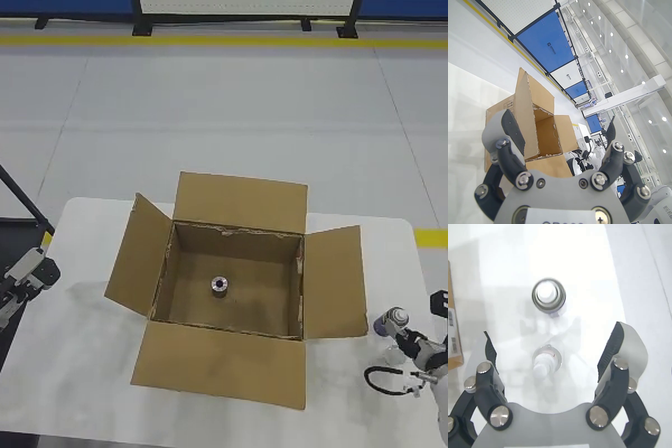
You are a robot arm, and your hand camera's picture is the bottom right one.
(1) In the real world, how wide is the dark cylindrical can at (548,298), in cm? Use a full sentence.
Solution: Measured across, the dark cylindrical can at (548,298) comes to 4.4 cm.
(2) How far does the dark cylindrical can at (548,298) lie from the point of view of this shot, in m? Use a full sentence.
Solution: From where the picture was taken, the dark cylindrical can at (548,298) is about 0.159 m away.
